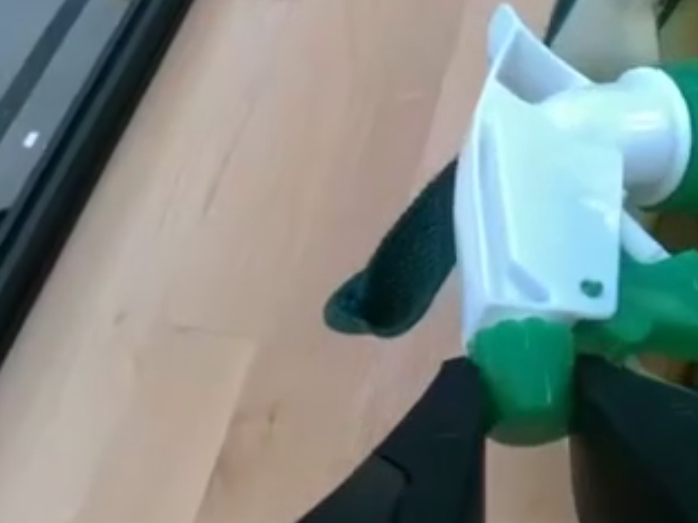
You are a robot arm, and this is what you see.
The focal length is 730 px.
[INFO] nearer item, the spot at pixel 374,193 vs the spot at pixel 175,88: The spot at pixel 374,193.
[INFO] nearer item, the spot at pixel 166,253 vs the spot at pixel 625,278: The spot at pixel 625,278.
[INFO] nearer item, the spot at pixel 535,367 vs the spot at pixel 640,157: The spot at pixel 535,367.
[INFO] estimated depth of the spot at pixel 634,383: 8.9 cm.
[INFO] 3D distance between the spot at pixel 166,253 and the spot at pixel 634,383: 27.5 cm.
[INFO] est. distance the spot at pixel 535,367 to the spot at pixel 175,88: 33.2 cm.
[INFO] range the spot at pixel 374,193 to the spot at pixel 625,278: 21.7 cm.
